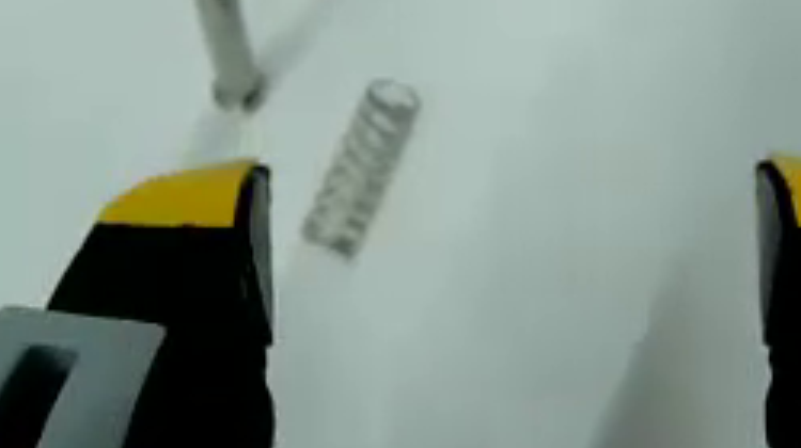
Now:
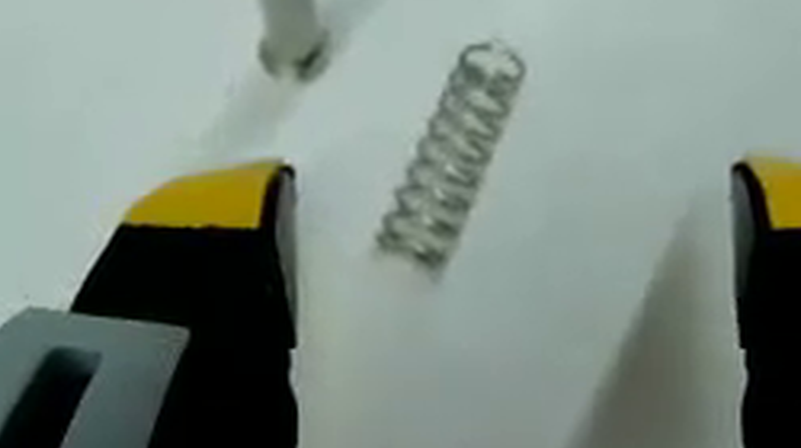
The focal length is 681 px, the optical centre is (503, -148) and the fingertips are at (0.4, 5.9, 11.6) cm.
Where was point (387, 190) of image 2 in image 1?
[310, 195]
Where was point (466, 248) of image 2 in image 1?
[374, 238]
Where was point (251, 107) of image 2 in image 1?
[210, 133]
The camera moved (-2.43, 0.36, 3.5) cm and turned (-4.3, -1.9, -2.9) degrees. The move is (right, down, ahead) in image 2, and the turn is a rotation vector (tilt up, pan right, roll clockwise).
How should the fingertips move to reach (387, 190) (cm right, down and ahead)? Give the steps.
Same point in image 1: (310, 195)
Lens distortion: too large to triangulate
Depth ≈ 13.4 cm
Right of the camera ≈ -2.5 cm
Down from the camera ≈ 7.4 cm
From the fingertips = (right, down, depth) - fingertips = (-2.5, 7.4, 13.4) - (0.4, 5.9, 11.6) = (-2.9, 1.5, 1.8) cm
Between the fingers? no
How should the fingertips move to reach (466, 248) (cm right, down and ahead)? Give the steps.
Same point in image 1: (374, 238)
Lens distortion: too large to triangulate
Depth ≈ 12.8 cm
Right of the camera ≈ -0.8 cm
Down from the camera ≈ 8.5 cm
From the fingertips = (right, down, depth) - fingertips = (-0.8, 8.5, 12.8) - (0.4, 5.9, 11.6) = (-1.2, 2.6, 1.2) cm
Between the fingers? no
